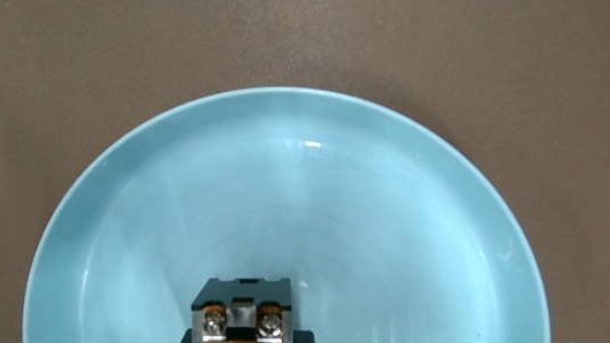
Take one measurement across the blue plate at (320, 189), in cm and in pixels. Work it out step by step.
Actual size ≈ 17.2 cm
Edge pixels: (47, 228), (544, 292)
Apparent size = √((544 − 47)² + (292 − 228)²) = 501 px
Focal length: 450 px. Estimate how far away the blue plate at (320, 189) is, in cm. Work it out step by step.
Distance from the camera = focal length × actual size ÷ apparent size = 450 × 17.2 ÷ 501 = 15.4 cm
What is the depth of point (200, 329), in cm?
12.8
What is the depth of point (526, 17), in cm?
15.8
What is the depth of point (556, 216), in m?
0.17
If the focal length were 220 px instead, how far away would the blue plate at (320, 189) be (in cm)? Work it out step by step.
Distance from the camera = focal length × actual size ÷ apparent size = 220 × 17.2 ÷ 501 = 7.6 cm
